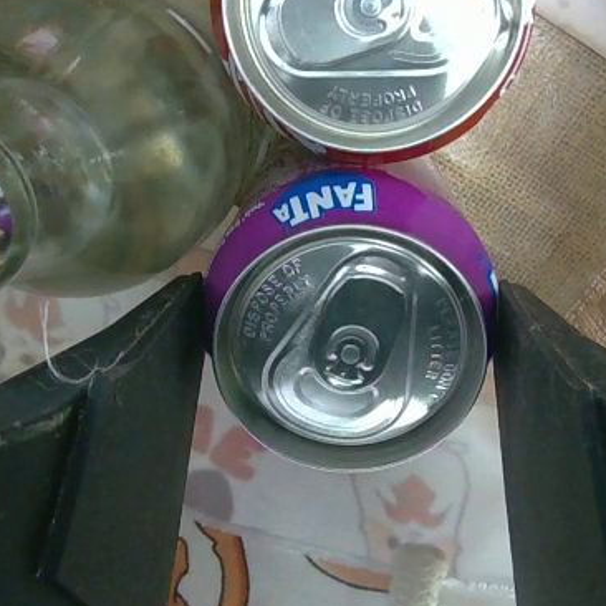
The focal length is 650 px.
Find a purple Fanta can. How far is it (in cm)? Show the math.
Position in the image: (351, 285)
Opposite edges: (351, 169), (351, 469)
Size in the image = 469 − 169 = 300 px
Physical size ≈ 6.0 cm
Depth = focal length × physical size / size in the image = 650 × 6.0 / 300 = 13.0 cm
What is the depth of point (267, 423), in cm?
12.9
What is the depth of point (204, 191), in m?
0.128
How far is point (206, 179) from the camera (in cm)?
12.7
